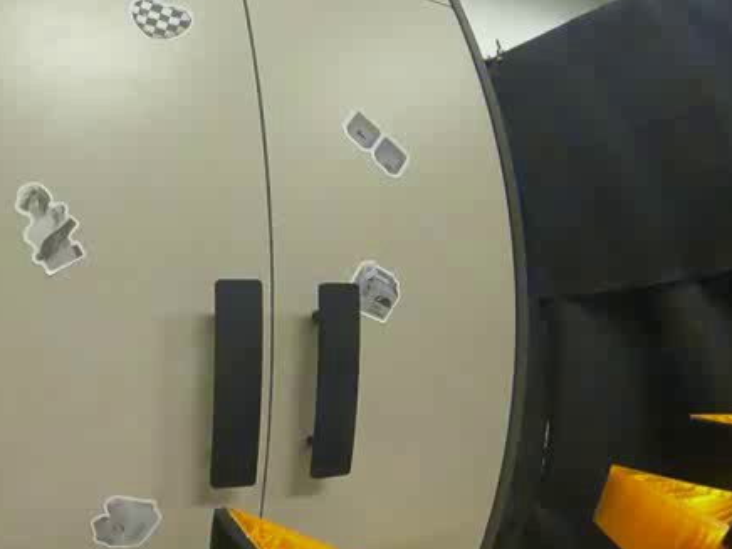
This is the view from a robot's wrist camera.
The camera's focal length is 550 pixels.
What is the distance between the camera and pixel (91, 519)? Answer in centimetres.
25.8 centimetres.
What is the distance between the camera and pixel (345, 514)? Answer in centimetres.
35.8 centimetres.
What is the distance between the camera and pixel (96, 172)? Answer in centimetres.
28.5 centimetres.
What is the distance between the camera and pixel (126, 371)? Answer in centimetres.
28.2 centimetres.
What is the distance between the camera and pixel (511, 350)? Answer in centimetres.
45.4 centimetres.
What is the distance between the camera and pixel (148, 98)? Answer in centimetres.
31.1 centimetres.
